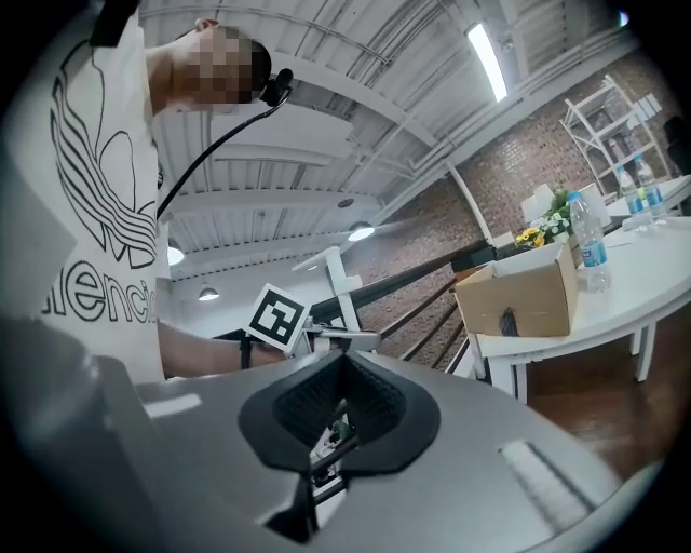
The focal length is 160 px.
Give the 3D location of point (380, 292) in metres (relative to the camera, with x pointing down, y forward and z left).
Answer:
(0.072, 0.674, -0.139)

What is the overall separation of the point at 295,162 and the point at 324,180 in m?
0.796

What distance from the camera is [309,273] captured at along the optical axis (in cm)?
500.6

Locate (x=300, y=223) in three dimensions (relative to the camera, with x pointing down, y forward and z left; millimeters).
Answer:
(-1110, 3329, 995)

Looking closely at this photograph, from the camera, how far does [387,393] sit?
0.067 m

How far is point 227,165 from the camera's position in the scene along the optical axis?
1.486 metres

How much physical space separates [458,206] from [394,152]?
1.322 m

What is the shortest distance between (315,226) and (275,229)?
91.4 centimetres

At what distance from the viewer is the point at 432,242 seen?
2.685 meters

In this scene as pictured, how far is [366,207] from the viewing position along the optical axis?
126.83 inches

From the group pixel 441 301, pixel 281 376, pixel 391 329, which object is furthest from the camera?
pixel 441 301

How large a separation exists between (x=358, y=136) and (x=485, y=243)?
1948mm

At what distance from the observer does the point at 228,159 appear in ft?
4.063

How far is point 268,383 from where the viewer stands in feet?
0.209

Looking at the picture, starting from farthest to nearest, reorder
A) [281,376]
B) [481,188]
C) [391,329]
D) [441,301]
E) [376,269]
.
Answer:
[376,269] → [441,301] → [481,188] → [391,329] → [281,376]

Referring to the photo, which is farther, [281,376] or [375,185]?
[375,185]

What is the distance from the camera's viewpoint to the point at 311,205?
256.1 cm

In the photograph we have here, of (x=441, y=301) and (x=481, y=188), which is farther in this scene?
(x=441, y=301)

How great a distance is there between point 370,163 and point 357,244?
224.7cm

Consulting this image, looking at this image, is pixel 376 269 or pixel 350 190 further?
pixel 376 269

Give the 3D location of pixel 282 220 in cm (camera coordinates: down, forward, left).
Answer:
(-107.5, 303.1, 128.9)

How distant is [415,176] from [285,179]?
2.115 metres

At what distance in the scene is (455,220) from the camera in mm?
2317
